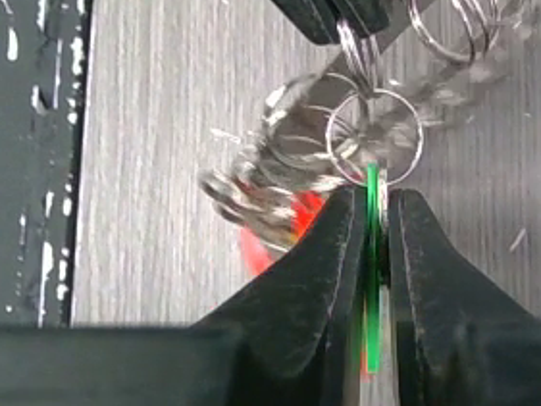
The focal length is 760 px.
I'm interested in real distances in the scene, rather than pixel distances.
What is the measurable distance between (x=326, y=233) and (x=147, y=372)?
0.08 m

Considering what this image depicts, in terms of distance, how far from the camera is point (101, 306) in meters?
0.32

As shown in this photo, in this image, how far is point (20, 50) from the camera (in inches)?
13.12

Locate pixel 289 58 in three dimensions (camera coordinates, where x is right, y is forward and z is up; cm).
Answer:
(0.8, 30.2, 5.8)

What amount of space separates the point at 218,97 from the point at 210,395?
0.27 meters

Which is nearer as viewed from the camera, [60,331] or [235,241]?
[60,331]

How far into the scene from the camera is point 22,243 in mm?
329

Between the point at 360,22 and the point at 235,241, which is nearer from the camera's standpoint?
the point at 360,22

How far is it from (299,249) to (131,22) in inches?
9.18

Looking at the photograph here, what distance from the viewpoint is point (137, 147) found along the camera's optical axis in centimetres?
31.8

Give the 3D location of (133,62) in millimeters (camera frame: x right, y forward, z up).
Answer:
(-56, 319, 58)

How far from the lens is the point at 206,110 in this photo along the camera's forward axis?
1.019 ft

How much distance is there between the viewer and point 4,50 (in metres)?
0.34

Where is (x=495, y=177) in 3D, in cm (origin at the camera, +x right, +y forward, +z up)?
(8.5, 27.9, 0.9)

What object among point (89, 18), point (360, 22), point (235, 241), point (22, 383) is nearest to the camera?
point (22, 383)

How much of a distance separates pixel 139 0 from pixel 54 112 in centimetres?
5.8

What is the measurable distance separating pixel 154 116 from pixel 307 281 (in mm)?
229

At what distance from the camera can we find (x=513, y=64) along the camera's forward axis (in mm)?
278

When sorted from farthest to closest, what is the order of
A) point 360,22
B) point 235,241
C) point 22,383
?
point 235,241 > point 360,22 > point 22,383

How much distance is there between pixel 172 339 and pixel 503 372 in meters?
0.02

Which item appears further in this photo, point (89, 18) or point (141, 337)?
point (89, 18)

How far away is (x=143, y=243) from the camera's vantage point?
0.32 m

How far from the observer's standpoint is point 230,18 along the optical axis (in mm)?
309
